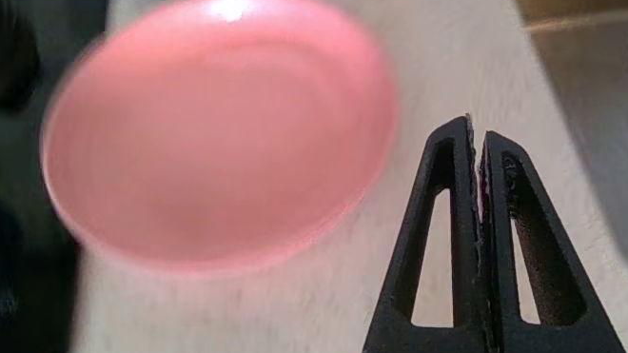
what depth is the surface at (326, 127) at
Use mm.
around 388 mm

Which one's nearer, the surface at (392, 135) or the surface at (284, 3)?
the surface at (392, 135)

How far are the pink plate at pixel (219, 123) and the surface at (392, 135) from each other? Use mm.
around 112 mm

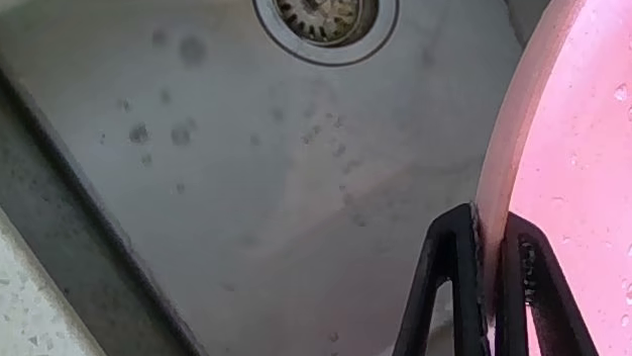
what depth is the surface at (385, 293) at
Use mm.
around 509 mm

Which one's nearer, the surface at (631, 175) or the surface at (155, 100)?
the surface at (631, 175)

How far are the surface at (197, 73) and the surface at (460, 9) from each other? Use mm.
around 231 mm

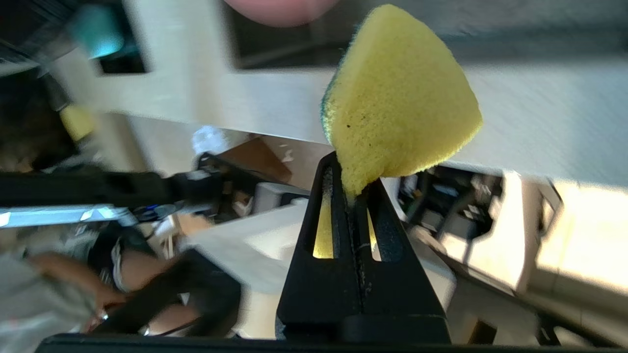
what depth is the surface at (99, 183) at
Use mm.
around 476 mm

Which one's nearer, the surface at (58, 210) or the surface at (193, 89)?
the surface at (58, 210)

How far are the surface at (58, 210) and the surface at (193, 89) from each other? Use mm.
around 304 mm

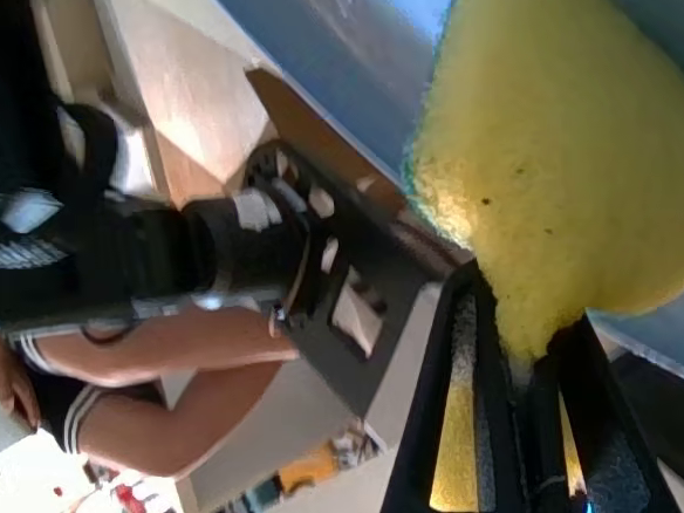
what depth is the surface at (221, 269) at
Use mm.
around 564 mm

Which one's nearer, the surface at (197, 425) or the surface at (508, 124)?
the surface at (508, 124)

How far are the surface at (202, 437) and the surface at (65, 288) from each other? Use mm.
around 1027 mm

